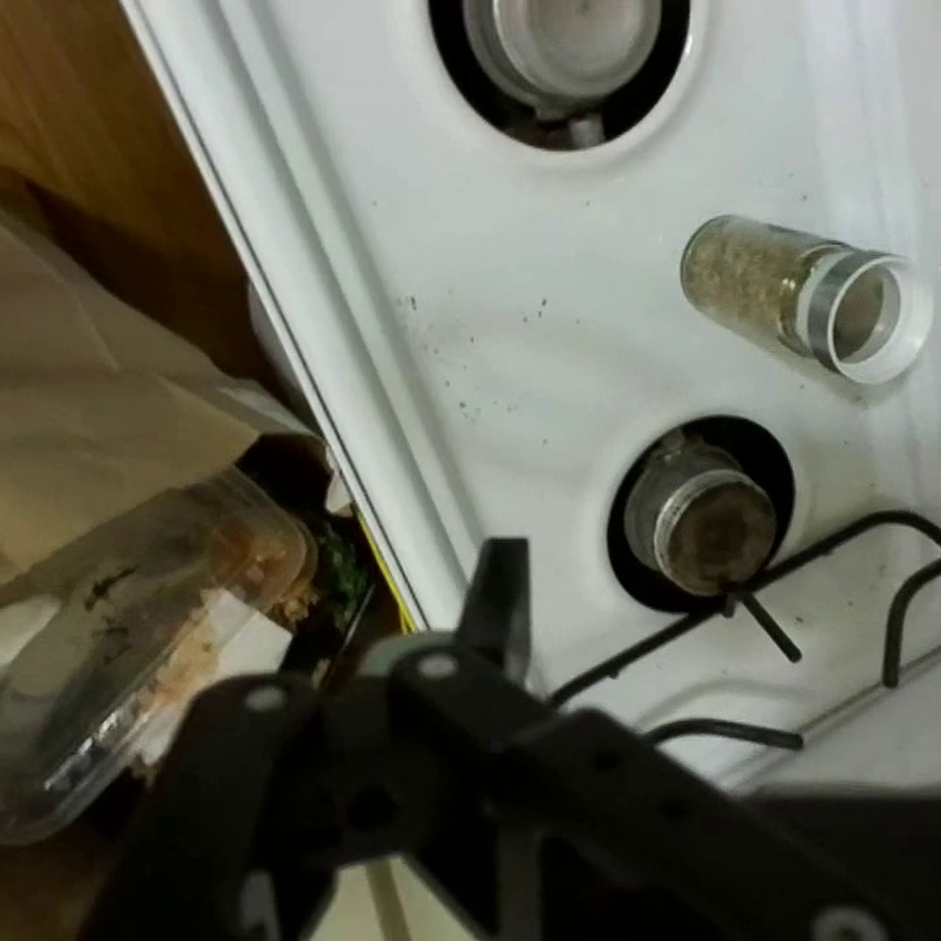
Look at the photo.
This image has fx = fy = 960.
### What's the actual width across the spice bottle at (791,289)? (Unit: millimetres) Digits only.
43

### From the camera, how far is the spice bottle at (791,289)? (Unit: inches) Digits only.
13.4

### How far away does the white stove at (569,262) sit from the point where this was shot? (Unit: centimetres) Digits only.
38.2

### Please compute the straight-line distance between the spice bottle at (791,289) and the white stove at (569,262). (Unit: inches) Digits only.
3.6

